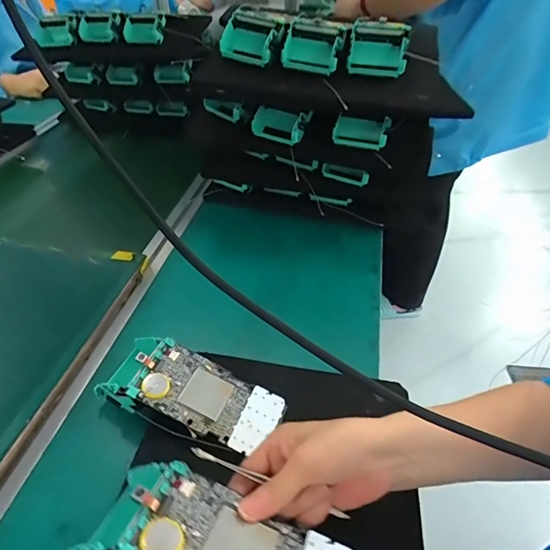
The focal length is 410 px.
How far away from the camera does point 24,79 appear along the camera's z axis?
3.560 feet

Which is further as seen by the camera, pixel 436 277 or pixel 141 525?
pixel 436 277

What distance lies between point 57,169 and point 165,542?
98.4 centimetres

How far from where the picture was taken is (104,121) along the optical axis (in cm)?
98.1

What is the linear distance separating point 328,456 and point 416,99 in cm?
42.8

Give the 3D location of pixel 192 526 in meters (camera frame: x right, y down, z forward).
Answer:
(-0.051, 0.156, 0.254)

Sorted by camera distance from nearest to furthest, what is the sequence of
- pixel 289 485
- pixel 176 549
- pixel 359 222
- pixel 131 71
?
1. pixel 176 549
2. pixel 289 485
3. pixel 359 222
4. pixel 131 71

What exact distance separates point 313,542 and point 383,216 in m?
0.476

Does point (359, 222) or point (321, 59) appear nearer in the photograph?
point (321, 59)

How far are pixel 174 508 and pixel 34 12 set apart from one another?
155.0cm

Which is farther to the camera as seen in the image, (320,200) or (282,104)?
(320,200)

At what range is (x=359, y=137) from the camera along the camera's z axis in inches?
22.22

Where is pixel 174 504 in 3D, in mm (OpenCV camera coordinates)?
(-64, 147, 262)

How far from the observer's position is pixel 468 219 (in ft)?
4.677

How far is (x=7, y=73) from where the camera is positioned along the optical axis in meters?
1.136

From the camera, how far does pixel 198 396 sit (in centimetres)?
38.1

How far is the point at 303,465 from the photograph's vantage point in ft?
0.888

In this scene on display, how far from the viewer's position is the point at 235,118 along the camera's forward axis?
1.935 feet

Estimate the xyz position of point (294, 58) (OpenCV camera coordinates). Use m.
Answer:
(0.026, -0.286, 0.540)

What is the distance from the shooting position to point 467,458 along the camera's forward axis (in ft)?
0.990

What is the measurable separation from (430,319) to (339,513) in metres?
1.427

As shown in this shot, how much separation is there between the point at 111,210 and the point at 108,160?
2.960 feet

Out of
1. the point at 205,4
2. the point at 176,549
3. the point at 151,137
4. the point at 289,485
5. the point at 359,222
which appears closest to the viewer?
the point at 176,549
